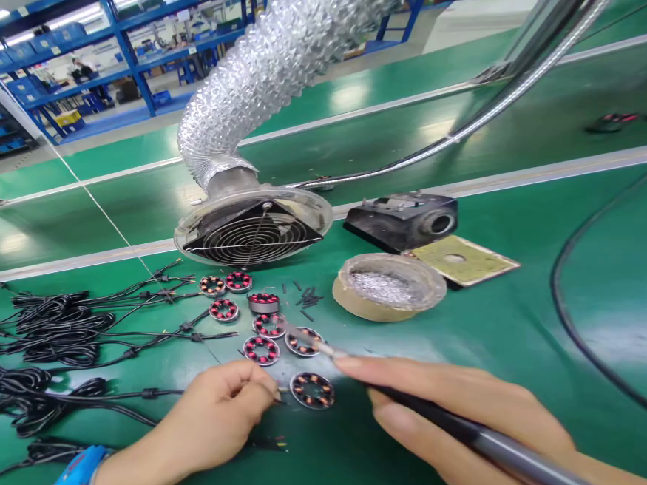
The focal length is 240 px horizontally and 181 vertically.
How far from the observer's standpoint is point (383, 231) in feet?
1.428

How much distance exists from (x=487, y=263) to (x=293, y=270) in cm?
19.8

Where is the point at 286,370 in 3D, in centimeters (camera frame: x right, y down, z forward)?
(-3.2, 17.6, 25.8)

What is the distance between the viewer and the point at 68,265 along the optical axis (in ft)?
0.928

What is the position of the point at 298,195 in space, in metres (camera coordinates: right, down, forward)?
(-0.021, -0.058, 0.243)

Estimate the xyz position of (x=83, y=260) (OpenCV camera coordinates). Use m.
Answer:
(-0.409, 0.040, 0.298)

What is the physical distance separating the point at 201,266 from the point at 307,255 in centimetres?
15.6

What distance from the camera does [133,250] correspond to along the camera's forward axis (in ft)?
1.113

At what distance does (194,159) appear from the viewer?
1.011ft

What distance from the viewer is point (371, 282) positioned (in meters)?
0.354

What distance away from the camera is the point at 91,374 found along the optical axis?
20.6 centimetres

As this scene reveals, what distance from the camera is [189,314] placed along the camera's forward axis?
27.1cm

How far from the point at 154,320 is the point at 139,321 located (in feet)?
0.073

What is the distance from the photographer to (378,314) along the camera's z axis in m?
0.304

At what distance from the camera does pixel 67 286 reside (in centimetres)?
26.1
